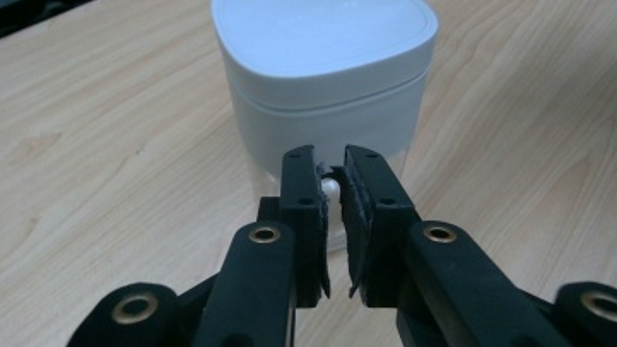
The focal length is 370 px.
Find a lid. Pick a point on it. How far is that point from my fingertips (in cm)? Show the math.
Where the fingertips would meet: at (335, 189), depth ≈ 11.2 cm
Lid: at (325, 40), depth ≈ 12.8 cm
Forward = object depth - fingertip depth = 12.8 - 11.2 = 1.6 cm
Right of the fingertips ≈ -0.2 cm
Down from the fingertips ≈ -5.1 cm
Straight-line distance = √(forward² + right² + down²) = √(1.6² + (-0.2)² + (-5.1)²) = 5.3 cm
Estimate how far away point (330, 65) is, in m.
0.12
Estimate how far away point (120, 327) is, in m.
0.06
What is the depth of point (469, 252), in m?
0.07
